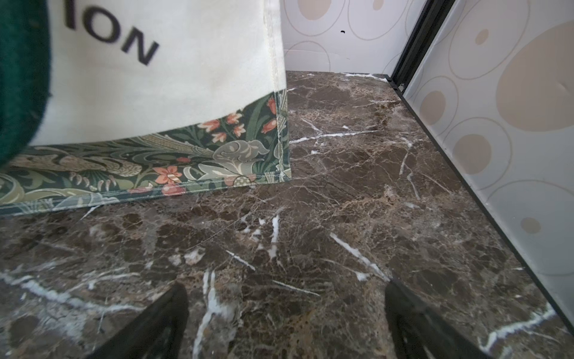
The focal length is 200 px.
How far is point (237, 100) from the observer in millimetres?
139

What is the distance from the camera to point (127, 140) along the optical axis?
0.131 m

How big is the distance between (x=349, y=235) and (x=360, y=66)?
0.363 metres

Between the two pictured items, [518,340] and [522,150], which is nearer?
[518,340]

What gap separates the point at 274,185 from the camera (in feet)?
0.724

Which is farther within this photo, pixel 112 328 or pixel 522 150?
pixel 522 150

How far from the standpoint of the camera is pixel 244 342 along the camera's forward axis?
0.141 meters

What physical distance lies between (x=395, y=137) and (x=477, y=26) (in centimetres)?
20.0

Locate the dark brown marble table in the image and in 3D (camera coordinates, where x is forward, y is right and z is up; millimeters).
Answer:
(341,202), at (216, 60, -24)

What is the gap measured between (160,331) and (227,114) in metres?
0.116

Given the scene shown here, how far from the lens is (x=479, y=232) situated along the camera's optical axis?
20.8cm

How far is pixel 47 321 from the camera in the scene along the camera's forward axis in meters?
0.139

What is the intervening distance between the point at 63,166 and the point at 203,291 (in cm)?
14.9

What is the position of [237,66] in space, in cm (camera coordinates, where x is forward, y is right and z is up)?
(12.5, -3.0, 6.5)

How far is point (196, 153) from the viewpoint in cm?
16.4

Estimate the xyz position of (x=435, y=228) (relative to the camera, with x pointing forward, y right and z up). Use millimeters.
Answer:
(207, 154, -48)

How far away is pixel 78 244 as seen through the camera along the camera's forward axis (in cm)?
17.0

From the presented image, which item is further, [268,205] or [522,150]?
[522,150]
